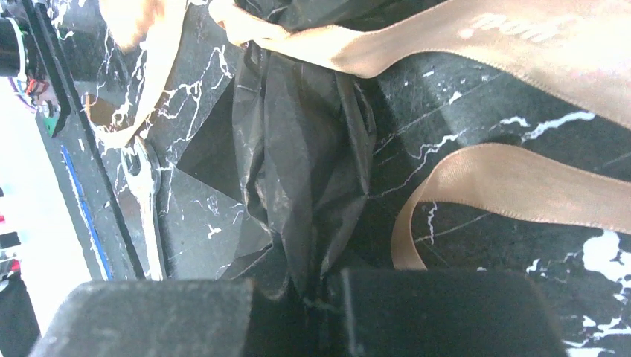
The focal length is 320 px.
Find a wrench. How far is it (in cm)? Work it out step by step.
Pixel: (143, 182)
Opposite edges: (134, 138), (165, 265)
Apparent span = √((165 - 134)² + (265 - 138)²) = 131 px
Actual span ≈ 10.5 cm
Distance = focal length · actual span / apparent span = 320 · 10.5 / 131 = 25.6 cm
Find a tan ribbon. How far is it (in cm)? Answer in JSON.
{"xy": [557, 42], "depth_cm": 8.9}
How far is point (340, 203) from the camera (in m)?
0.090
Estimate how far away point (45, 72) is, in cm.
34.9
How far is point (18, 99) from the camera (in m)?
0.443
